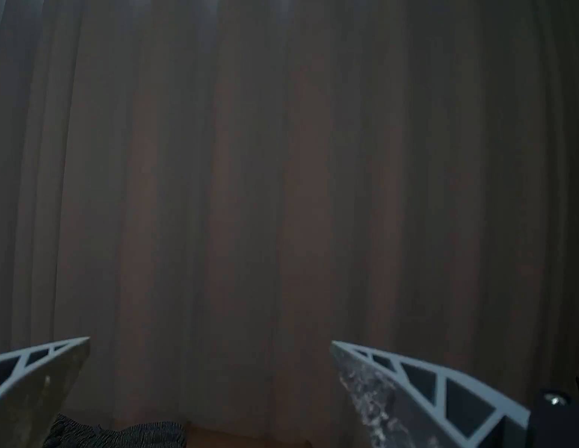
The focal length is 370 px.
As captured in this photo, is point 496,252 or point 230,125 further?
point 230,125

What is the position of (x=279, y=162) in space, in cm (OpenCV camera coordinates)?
(-2.2, -17.9, 106.2)

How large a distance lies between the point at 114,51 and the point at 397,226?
1011mm

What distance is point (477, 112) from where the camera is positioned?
995 mm

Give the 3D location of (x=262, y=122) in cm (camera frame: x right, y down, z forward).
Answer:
(-7.2, -29.7, 106.8)

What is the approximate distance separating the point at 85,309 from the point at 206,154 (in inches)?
24.50

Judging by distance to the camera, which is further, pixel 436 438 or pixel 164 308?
pixel 164 308

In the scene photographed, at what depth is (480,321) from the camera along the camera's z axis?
3.205 ft

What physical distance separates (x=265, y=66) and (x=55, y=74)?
69.2 centimetres

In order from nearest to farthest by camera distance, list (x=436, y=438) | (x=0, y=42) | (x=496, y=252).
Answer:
1. (x=436, y=438)
2. (x=496, y=252)
3. (x=0, y=42)

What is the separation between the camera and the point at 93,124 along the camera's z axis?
3.476ft

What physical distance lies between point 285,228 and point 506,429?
0.97 metres

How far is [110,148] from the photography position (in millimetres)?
1060

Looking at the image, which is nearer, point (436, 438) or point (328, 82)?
point (436, 438)

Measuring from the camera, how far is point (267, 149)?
41.90 inches

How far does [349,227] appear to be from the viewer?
1.03m

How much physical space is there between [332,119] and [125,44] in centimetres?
70.2

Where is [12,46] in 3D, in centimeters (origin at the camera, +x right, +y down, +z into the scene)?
(-95.3, -65.3, 106.5)

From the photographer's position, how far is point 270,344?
1041mm

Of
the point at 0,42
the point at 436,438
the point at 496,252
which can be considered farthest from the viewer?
the point at 0,42

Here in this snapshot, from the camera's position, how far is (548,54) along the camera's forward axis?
0.99 meters

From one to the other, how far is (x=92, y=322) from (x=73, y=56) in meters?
0.88

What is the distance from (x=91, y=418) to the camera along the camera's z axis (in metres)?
1.02
